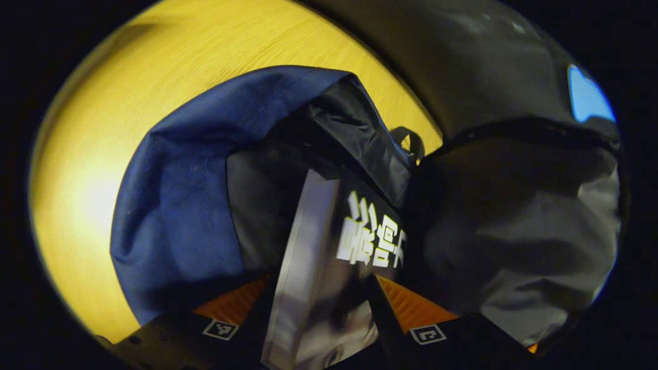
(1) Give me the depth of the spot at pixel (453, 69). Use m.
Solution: 0.224 metres.
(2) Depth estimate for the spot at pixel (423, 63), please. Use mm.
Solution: 247 millimetres.
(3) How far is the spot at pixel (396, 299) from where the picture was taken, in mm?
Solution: 94 millimetres.
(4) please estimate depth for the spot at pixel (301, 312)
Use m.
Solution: 0.079 metres.
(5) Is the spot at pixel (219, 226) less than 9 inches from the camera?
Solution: Yes.
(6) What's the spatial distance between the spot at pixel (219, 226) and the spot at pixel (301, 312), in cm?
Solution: 8.9 centimetres.
